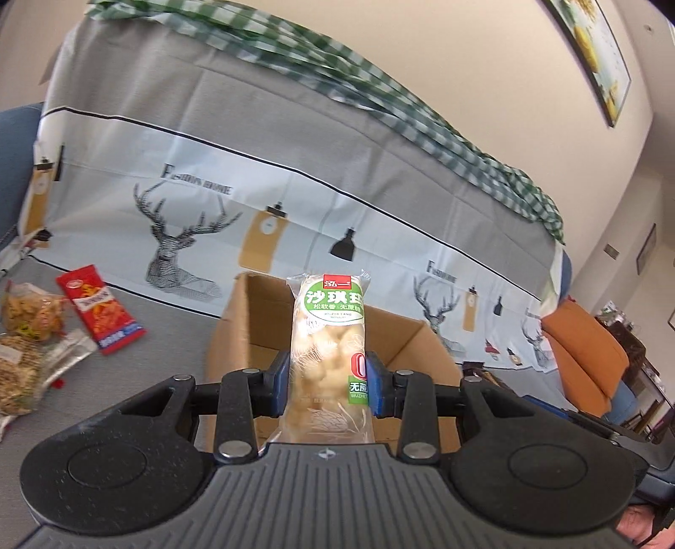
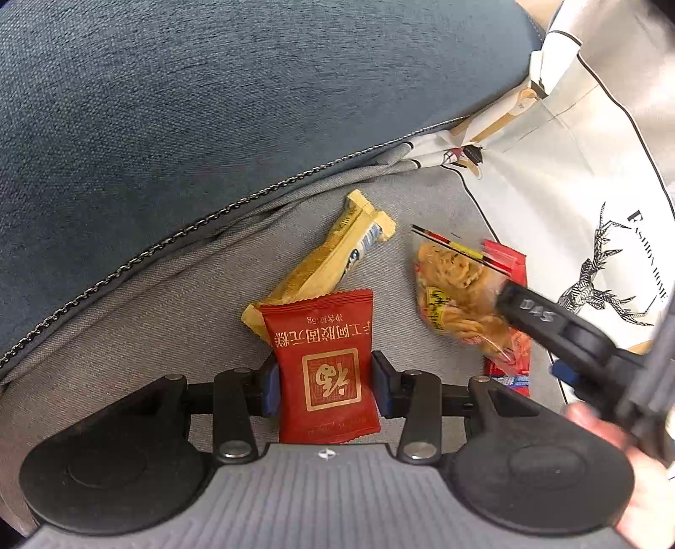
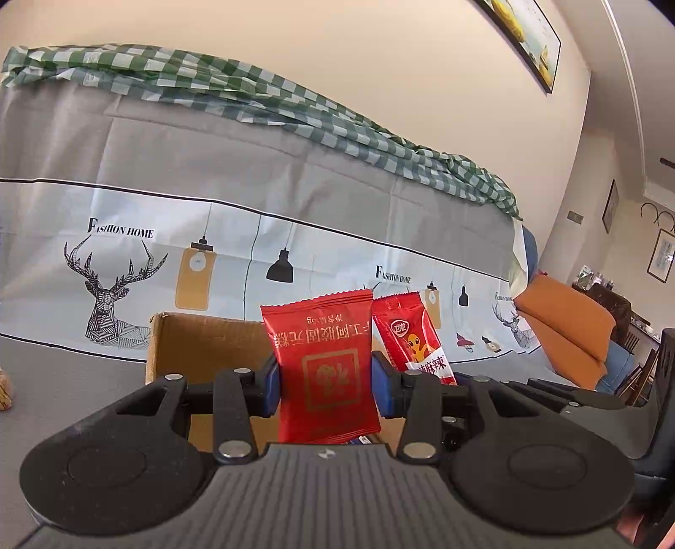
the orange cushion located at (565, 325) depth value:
91.5 centimeters.
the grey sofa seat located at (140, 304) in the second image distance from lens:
15.9 centimeters.
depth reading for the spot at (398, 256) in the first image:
67.5 centimeters.
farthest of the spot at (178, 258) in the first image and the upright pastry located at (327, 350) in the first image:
The spot at (178, 258) in the first image.
